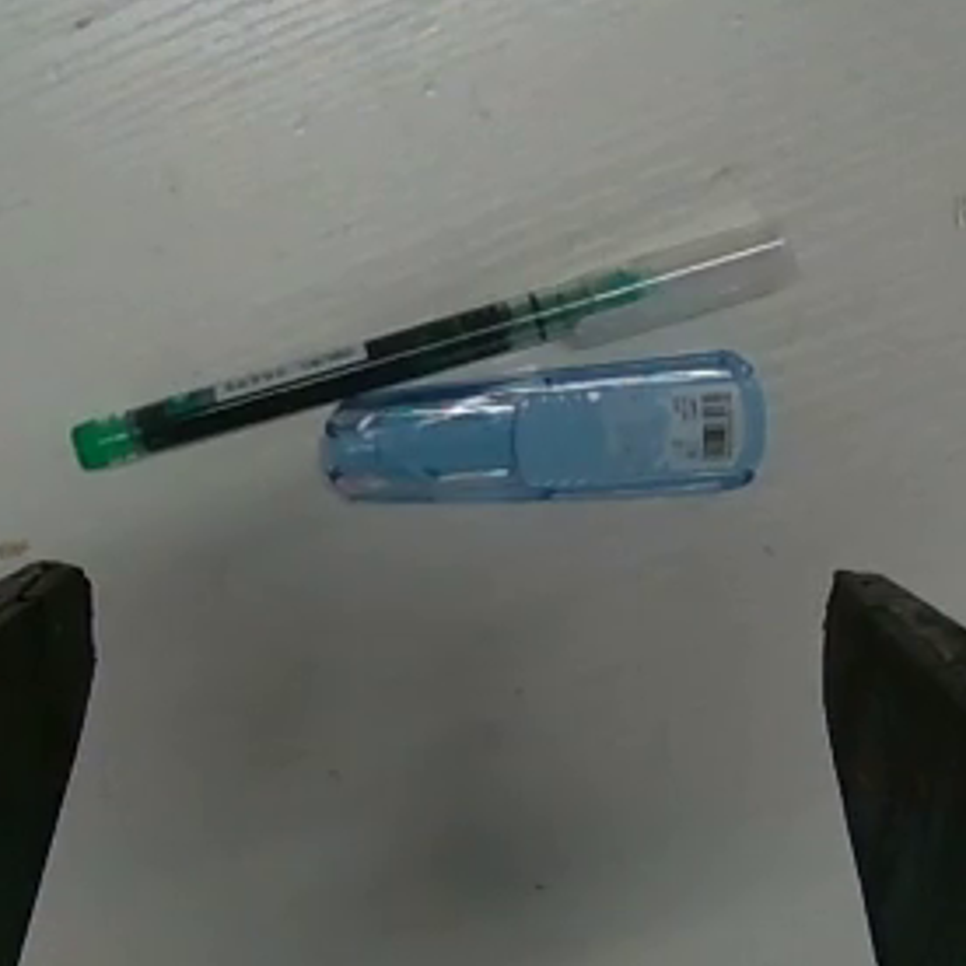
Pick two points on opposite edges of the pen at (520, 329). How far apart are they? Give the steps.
Real span ~ 14.6 cm
Edges: (77, 460), (789, 250)
Span in the image = sqrt((789 - 77)**2 + (460 - 250)**2) = 742 px
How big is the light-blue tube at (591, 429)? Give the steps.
Real span ~ 8.6 cm
Edges: (322, 445), (766, 419)
Span in the image = sqrt((766 - 322)**2 + (445 - 419)**2) = 445 px
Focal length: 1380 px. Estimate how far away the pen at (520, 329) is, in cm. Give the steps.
Distance = focal length * real span / span in the image = 1380 * 14.6 / 742 = 27.2 cm
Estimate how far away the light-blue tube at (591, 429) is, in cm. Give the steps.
Distance = focal length * real span / span in the image = 1380 * 8.6 / 445 = 26.7 cm
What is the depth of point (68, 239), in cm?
25.9
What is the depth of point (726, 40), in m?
0.26
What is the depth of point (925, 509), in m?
0.29
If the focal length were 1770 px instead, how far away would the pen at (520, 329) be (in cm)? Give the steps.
Distance = focal length * real span / span in the image = 1770 * 14.6 / 742 = 34.8 cm
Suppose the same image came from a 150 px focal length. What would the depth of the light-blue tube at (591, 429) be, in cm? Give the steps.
Distance = focal length * real span / span in the image = 150 * 8.6 / 445 = 2.9 cm
